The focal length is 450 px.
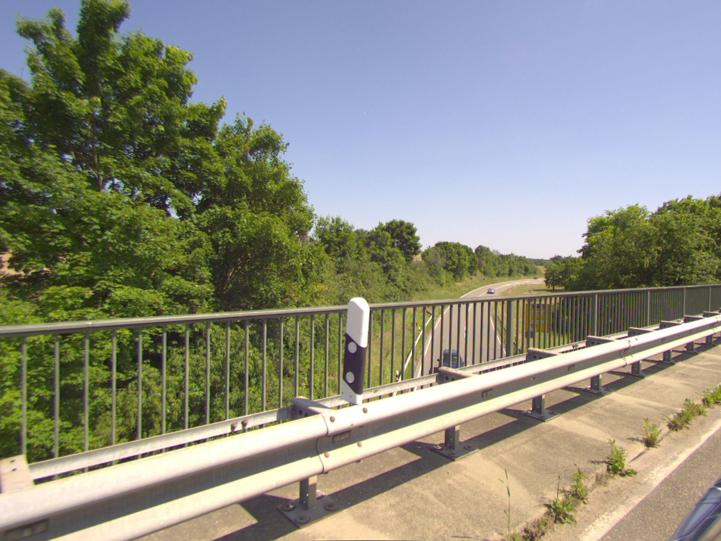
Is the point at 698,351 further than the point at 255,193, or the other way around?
the point at 255,193

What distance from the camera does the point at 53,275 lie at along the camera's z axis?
10.8m

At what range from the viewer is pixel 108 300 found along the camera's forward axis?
34.4 ft

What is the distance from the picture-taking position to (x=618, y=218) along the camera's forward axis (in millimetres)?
32994

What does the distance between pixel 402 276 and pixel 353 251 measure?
101 ft

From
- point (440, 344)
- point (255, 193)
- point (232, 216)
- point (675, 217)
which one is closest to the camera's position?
point (232, 216)

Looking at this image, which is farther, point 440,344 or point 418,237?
point 418,237

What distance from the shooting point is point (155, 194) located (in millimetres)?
16057

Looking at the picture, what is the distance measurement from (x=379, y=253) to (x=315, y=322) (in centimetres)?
3677

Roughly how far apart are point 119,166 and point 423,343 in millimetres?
36142

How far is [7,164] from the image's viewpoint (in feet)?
36.2

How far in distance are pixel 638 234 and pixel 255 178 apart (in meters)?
25.2

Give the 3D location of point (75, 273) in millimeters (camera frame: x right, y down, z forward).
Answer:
(-6745, 61, 10674)

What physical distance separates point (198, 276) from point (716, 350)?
42.5 feet

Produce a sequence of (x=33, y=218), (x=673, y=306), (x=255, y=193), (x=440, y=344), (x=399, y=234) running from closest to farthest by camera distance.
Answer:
(x=673, y=306) → (x=33, y=218) → (x=255, y=193) → (x=440, y=344) → (x=399, y=234)

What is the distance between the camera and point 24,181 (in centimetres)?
1134

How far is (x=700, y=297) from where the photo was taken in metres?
11.4

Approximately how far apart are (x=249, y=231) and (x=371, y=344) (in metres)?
23.7

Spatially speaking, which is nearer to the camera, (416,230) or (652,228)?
(652,228)

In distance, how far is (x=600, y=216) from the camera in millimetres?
33391

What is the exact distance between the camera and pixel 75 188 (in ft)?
35.7

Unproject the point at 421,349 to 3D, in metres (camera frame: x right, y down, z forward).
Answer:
(5.74, 7.14, 42.25)

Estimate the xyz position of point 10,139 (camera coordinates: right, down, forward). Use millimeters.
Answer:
(-9026, -3251, 11602)
